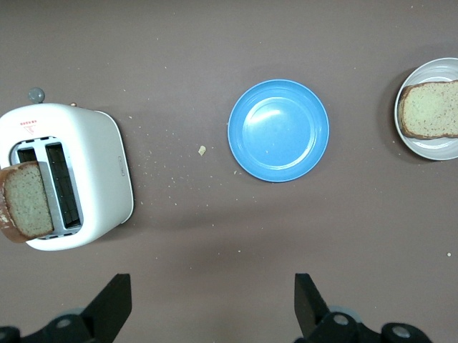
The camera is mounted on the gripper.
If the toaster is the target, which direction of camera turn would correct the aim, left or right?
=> left
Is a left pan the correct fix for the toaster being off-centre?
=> yes
